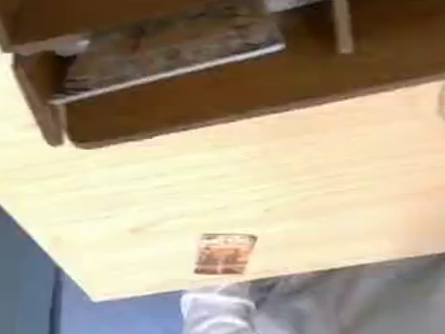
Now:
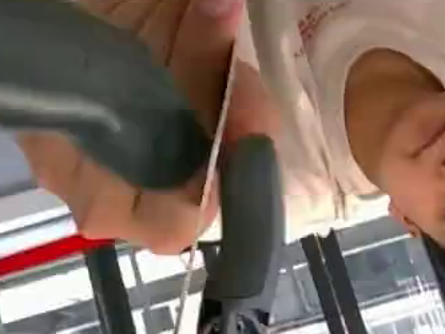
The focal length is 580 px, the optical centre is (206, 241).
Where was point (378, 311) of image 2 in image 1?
out of view
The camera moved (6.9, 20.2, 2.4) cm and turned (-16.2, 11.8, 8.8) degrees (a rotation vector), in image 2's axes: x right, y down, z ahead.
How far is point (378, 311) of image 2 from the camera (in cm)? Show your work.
Same point in image 1: out of view, so can't triangulate
Estimated depth ≈ 366.2 cm
